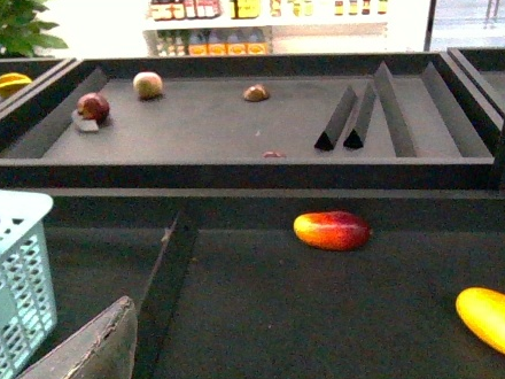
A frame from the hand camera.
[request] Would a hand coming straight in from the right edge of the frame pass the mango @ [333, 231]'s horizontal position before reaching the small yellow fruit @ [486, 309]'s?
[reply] No
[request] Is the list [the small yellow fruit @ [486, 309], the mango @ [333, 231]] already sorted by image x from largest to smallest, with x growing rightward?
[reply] Yes
